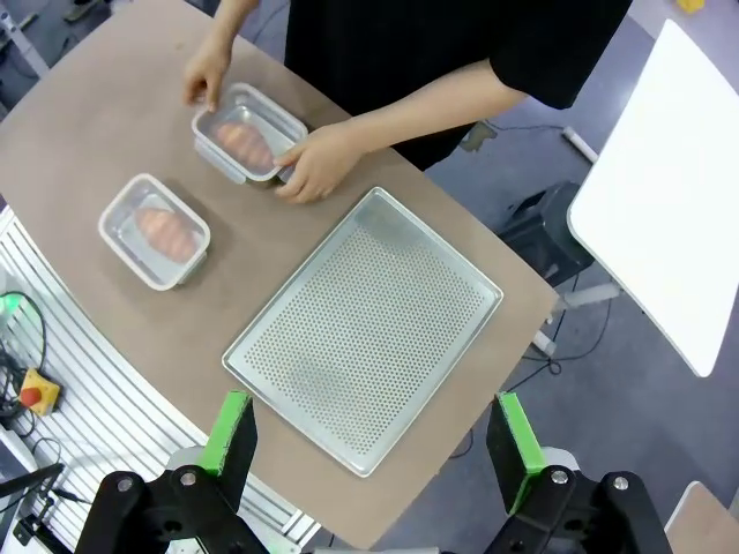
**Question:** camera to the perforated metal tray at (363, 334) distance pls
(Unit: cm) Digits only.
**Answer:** 68.8

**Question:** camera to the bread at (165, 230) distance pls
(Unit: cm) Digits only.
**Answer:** 62.3

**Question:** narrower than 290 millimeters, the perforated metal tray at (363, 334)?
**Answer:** No

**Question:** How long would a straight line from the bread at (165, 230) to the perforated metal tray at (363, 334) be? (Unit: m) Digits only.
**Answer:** 0.371

